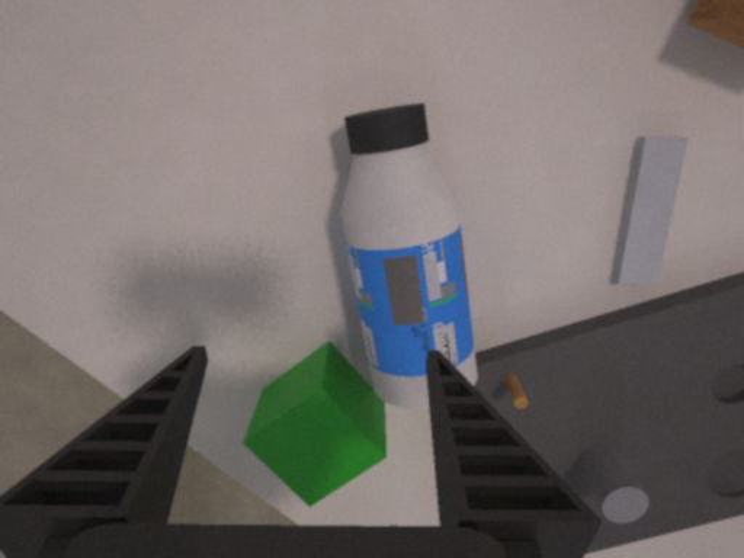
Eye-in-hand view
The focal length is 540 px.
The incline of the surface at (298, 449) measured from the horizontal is 0°.
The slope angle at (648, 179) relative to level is 0°.
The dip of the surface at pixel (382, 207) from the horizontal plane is 28°.
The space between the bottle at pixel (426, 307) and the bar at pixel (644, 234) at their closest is 7 centimetres.
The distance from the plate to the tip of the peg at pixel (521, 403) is 2 centimetres.
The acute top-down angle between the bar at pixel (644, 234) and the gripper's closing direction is 89°.
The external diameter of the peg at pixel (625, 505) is 2 centimetres.
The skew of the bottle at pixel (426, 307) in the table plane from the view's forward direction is 10°.
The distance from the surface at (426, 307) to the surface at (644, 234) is 11 centimetres.
